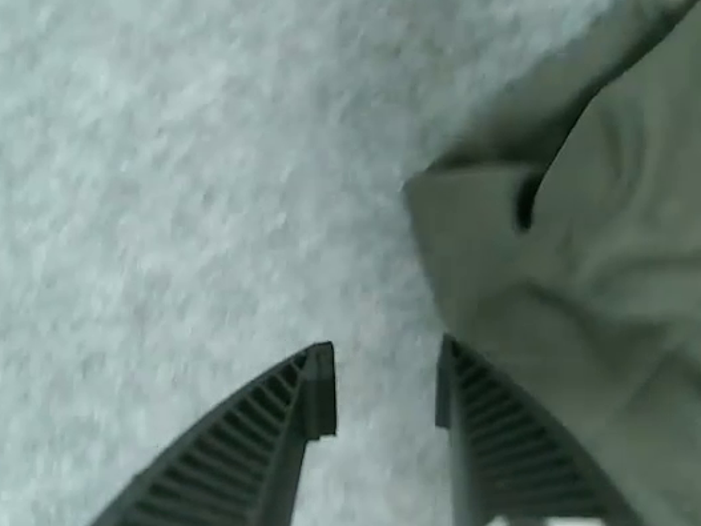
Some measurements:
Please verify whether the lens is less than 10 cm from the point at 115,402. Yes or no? no
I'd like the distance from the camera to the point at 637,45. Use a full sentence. The estimated depth of the point at 637,45 from the camera is 21.0 cm.
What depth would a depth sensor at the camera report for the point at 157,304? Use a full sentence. Along the camera's viewing axis, the point at 157,304 is 23.3 cm out.
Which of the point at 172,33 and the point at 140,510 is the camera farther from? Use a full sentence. Comparing the point at 140,510 and the point at 172,33, the more distant object is the point at 172,33.
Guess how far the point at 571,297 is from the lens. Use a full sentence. The image puts the point at 571,297 at a depth of 21.1 cm.
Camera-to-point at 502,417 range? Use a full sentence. The distance between the lens and the point at 502,417 is 10.4 cm.
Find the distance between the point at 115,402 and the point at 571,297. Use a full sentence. Going straight from the point at 115,402 to the point at 571,297 covers 17.6 cm.
